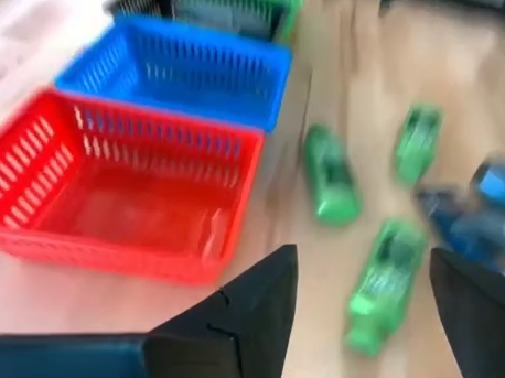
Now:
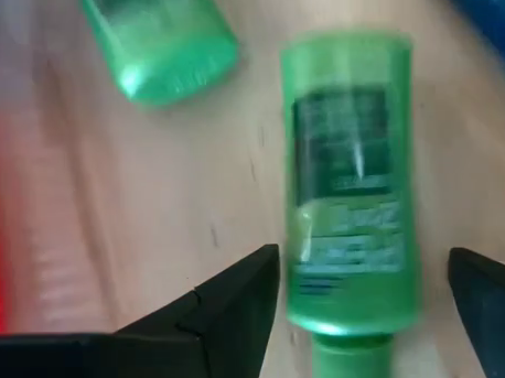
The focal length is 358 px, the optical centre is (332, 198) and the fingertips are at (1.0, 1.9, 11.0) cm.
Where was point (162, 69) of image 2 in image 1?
[331, 208]
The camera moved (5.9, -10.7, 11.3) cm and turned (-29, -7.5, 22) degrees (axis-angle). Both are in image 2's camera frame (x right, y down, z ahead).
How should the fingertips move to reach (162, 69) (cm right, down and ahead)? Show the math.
Same point in image 1: (331, 208)
Lens distortion: small
With the camera's turn undone = (331, 208) rotated by (29, 7.5, -22) degrees = (347, 6)
Shift in x = 347 - 162 = 185 px
Pixels from centre = 347 - 332 = 15 px
Depth = (focal length · move right - pixels from centre · move ahead) / shift = (358 · 5.9 - 15 · 11.3) / 185 = (2112.2 - 169.5) / 185 = 1942.7 / 185 = 10.5 cm
Right of the camera = (x - centre x) · depth / focal length = (162 - 332) · 10.5 / 358 = -5.0 cm
Down from the camera = (y - centre y) · depth / focal length = (69 - 198) · 10.5 / 358 = -3.8 cm
From the fingertips = (right, down, depth) - fingertips = (-5.0, -3.8, 10.5) - (1.0, 1.9, 11.0) = (-6.0, -5.7, -0.5) cm
Is that point where the fingertips would close? no
